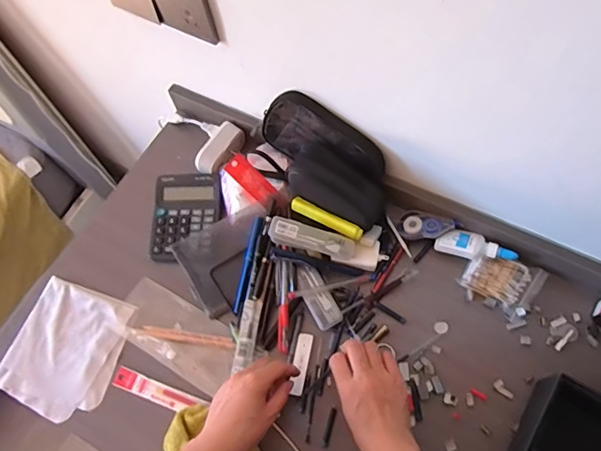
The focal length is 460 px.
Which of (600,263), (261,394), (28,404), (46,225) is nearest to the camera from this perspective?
(261,394)

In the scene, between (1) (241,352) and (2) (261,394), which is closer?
(2) (261,394)

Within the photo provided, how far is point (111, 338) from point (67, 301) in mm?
88

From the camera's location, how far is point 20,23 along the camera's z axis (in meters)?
0.93

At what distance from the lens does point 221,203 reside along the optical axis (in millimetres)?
710

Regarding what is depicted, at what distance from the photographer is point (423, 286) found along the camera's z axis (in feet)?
2.14

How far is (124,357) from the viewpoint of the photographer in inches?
25.49

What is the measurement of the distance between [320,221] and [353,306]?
0.414ft

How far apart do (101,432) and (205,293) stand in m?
1.35

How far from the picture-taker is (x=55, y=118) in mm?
1090

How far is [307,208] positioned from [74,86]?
28.01 inches

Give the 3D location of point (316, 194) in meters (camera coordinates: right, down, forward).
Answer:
(0.023, -0.044, 0.645)

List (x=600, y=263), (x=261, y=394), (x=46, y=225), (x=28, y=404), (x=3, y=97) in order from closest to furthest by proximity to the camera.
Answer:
(x=261, y=394)
(x=600, y=263)
(x=28, y=404)
(x=3, y=97)
(x=46, y=225)

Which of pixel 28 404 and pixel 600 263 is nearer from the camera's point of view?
pixel 600 263

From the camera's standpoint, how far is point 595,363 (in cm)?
58.5

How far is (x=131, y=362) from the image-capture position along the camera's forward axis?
64.4 cm

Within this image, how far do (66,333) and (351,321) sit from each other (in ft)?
1.31

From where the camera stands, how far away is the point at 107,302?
0.68 m

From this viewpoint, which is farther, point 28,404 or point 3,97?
point 3,97

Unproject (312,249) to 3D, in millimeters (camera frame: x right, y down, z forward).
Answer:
(18, 33, 630)

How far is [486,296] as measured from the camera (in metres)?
0.63

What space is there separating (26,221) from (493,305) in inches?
44.70

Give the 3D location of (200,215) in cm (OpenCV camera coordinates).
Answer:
(-15.1, -1.6, 71.3)
